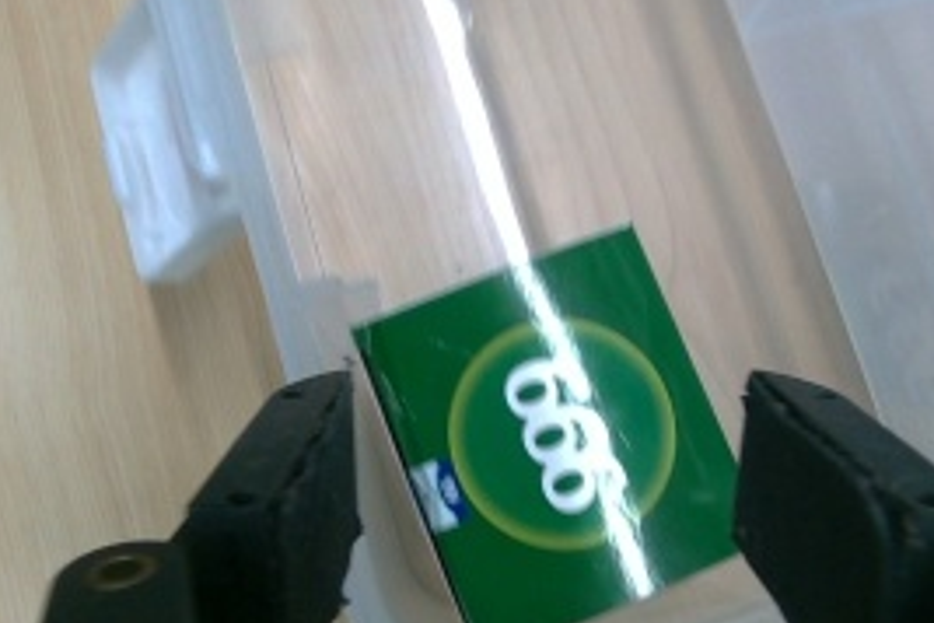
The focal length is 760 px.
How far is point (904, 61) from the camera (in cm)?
29.6
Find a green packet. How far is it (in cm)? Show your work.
Pixel: (561, 442)
Opposite edges: (496, 277), (623, 603)
Size in pixels = √((623 − 496)² + (603 − 277)²) = 350 px
Real size ≈ 8.3 cm
Depth = focal length × real size ÷ size in pixels = 760 × 8.3 ÷ 350 = 18.0 cm
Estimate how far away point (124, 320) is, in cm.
25.7
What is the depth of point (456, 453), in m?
0.18
